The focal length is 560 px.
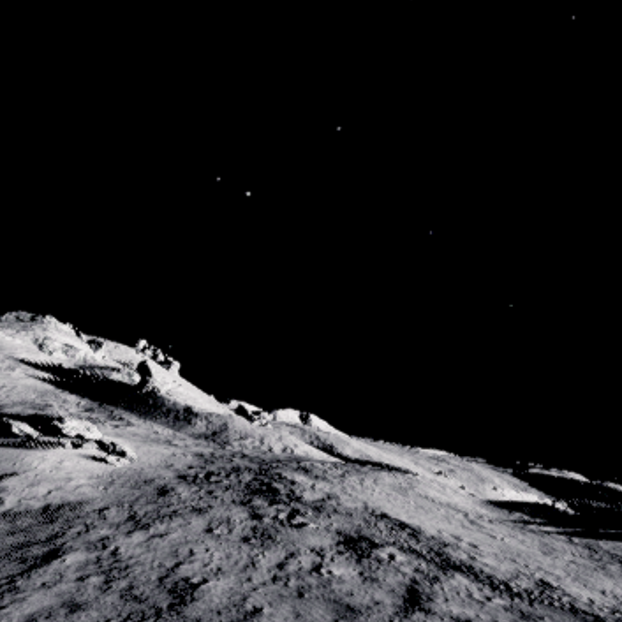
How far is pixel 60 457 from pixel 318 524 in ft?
40.6

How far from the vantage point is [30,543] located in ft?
51.5

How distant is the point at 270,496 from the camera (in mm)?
26137

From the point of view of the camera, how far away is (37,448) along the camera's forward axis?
1046 inches

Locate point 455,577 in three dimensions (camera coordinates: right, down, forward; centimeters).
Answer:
(470, 876, 1683)

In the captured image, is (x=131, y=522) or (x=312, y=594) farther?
(x=131, y=522)

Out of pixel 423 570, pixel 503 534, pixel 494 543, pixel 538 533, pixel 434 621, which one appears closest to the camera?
pixel 434 621

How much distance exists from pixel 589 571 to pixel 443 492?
19.8 meters

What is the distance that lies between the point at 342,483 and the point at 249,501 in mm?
11348

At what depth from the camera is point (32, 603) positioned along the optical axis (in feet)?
36.8

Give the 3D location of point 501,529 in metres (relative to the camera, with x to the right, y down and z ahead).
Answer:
(11.21, 13.02, 30.56)

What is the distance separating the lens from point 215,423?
57.8 metres

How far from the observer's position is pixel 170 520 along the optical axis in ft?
64.6

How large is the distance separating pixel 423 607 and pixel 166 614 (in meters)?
6.31

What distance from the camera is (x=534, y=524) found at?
118 feet

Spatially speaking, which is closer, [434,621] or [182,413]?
[434,621]

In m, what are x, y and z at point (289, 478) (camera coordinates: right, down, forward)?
(-1.19, 10.20, 32.56)

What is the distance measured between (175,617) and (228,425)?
4820cm

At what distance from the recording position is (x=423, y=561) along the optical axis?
18.5 metres

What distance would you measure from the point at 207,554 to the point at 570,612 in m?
10.8

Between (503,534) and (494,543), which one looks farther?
(503,534)

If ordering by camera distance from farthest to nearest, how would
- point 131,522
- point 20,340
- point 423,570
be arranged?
point 20,340, point 131,522, point 423,570

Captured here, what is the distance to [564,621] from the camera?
13431 mm
